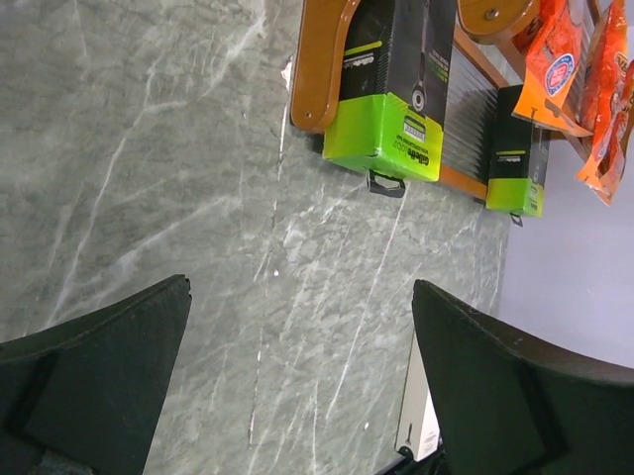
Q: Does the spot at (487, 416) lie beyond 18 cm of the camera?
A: No.
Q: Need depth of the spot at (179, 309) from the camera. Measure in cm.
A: ~14 cm.
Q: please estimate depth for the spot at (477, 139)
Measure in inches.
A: ~22 in.
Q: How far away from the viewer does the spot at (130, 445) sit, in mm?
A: ~103 mm.
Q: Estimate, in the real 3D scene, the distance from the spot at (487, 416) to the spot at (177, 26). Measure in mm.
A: ~263 mm.
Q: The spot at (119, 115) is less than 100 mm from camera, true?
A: No.
